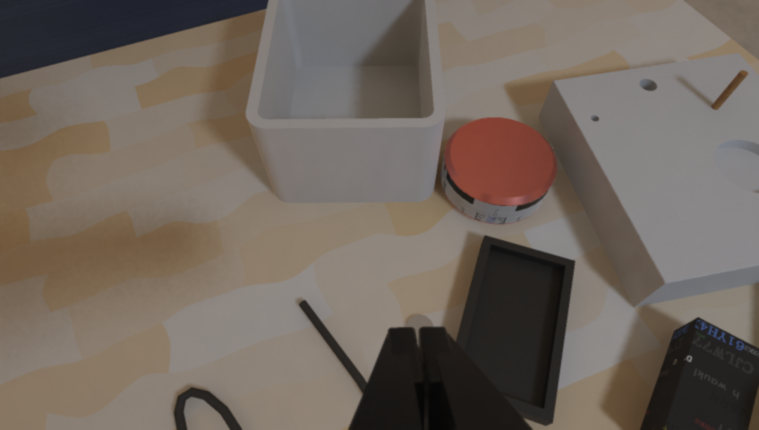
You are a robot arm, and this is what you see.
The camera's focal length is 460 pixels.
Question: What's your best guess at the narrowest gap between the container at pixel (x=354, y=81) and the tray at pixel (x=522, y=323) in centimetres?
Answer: 5.6 centimeters

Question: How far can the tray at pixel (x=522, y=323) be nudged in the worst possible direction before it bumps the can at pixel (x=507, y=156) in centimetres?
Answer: 1.6 centimeters

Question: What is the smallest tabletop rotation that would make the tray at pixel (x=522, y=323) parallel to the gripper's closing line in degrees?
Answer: 70°

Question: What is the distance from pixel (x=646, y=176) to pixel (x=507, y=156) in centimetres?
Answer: 9.7 centimeters

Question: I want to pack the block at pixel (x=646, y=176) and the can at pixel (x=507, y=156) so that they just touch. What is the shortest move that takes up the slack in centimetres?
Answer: 2.0 centimeters

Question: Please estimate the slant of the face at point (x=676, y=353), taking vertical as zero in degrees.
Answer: 0°

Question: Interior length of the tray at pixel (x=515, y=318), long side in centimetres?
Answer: 9.9 centimeters

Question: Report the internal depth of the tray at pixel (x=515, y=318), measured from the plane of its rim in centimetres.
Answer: 0.8 centimeters

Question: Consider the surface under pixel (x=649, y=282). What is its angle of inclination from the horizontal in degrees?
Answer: 90°

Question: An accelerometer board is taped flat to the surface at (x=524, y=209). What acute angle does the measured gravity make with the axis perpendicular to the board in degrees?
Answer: 90°

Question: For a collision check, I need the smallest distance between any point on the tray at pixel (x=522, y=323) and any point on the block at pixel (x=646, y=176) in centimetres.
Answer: 3.2 centimeters

